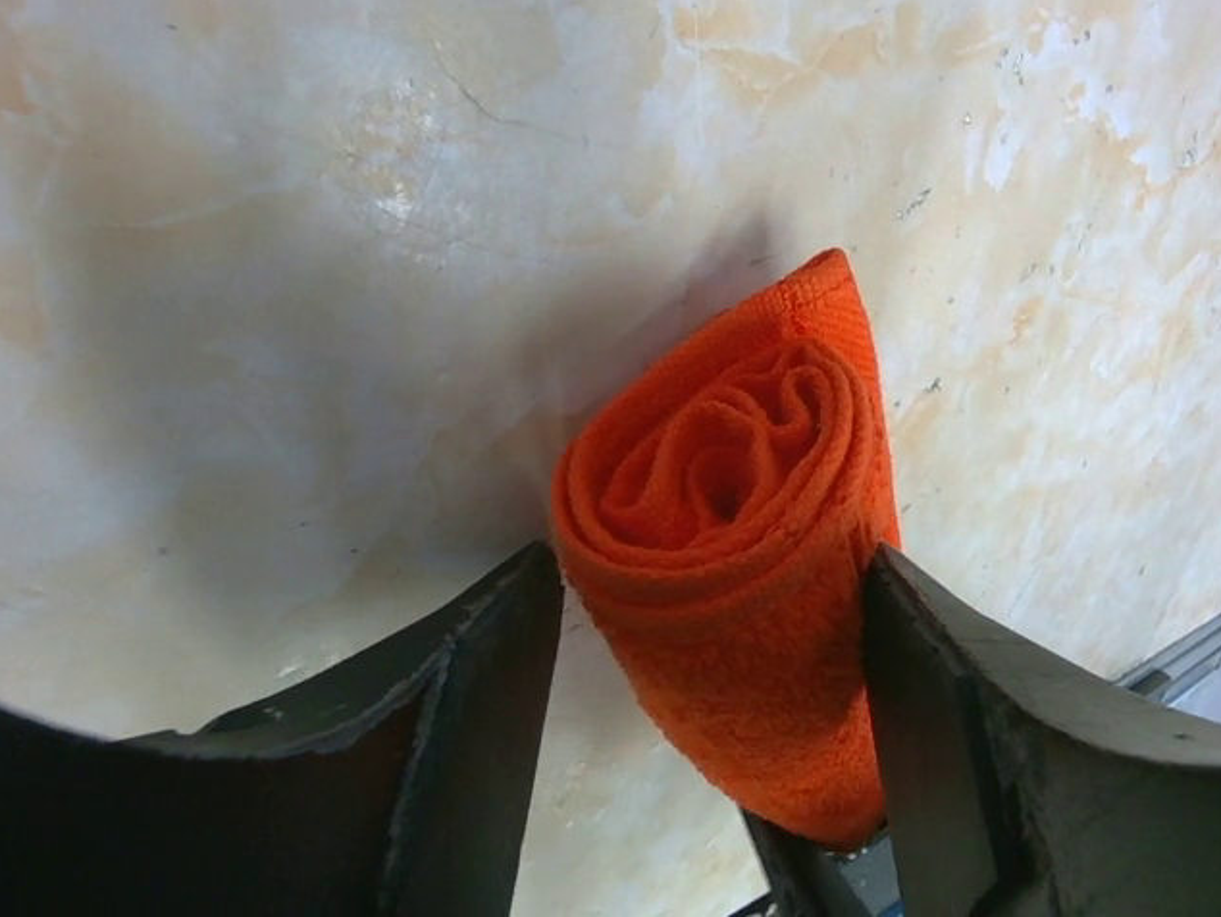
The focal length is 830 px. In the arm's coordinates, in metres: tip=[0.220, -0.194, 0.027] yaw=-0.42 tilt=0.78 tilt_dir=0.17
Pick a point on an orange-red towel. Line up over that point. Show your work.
Orange-red towel: at (727, 513)
Spot straight below the gripper: (703, 562)
Error right in the image ≈ -0.005 m, after correcting for the viewing angle (in raw pixels, the point is right of the landing spot)
Error up in the image ≈ 0.018 m
Image right, in the arm's axes = (cos(yaw), sin(yaw)) = (cos(-0.42), sin(-0.42)) = (0.913, -0.408)
Image up, in the arm's axes = (-sin(yaw), cos(yaw)) = (0.408, 0.913)
Move = error right · image right + error up · image up = -0.005 · (0.913, -0.408) + 0.018 · (0.408, 0.913) = (0.003, 0.018) m
Goal = tip + move = (0.220, -0.194) + (0.003, 0.018) = (0.223, -0.176) m
Length of the move = √(0.003² + 0.018²) = 0.018 m
Lined up before moving (within 0.02 m)? 0.018 < 0.02, so yes
